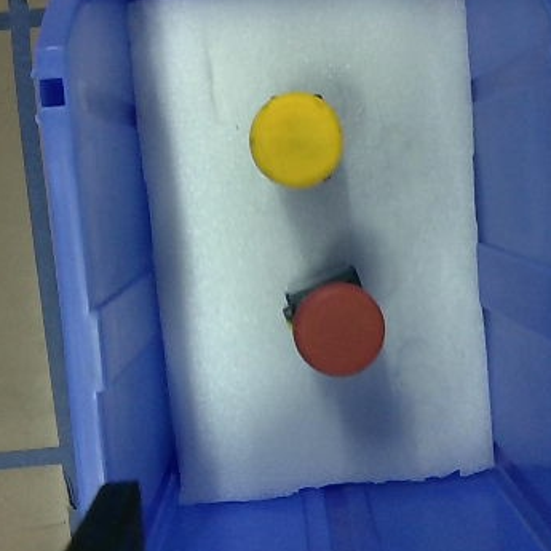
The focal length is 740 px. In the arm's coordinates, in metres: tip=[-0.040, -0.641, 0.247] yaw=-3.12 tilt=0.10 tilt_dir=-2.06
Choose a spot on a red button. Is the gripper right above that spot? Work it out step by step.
Red button: at (337, 321)
Spot straight below the gripper: (319, 362)
Offset right in the image ≈ 0.008 m
Offset up in the image ≈ 0.017 m
Image right, in the arm's axes = (cos(yaw), sin(yaw)) = (cos(-3.12), sin(-3.12)) = (-1.000, -0.022)
Image up, in the arm's axes = (-sin(yaw), cos(yaw)) = (0.022, -1.000)
Move = offset right * image right + offset up * image up = 0.008 * (-1.000, -0.022) + 0.017 * (0.022, -1.000) = (-0.008, -0.017) m
Target = tip + move = (-0.040, -0.641) + (-0.008, -0.017) = (-0.048, -0.658) m
Length of the move = sqrt((-0.008)^2 + (-0.017)^2) = 0.019 m
Lined up (within 0.02 m)? 0.019 < 0.02, so yes
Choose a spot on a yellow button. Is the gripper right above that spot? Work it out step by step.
Yellow button: at (294, 133)
Spot straight below the gripper: (319, 362)
Offset right in the image ≈ -0.009 m
Offset up in the image ≈ 0.095 m
Image right, in the arm's axes = (cos(yaw), sin(yaw)) = (cos(-3.12), sin(-3.12)) = (-1.000, -0.022)
Image up, in the arm's axes = (-sin(yaw), cos(yaw)) = (0.022, -1.000)
Move = offset right * image right + offset up * image up = -0.009 * (-1.000, -0.022) + 0.095 * (0.022, -1.000) = (0.011, -0.095) m
Target = tip + move = (-0.040, -0.641) + (0.011, -0.095) = (-0.029, -0.736) m
Length of the move = sqrt(0.011^2 + (-0.095)^2) = 0.096 m
Lined up (within 0.02 m)? 0.096 >= 0.02, so no
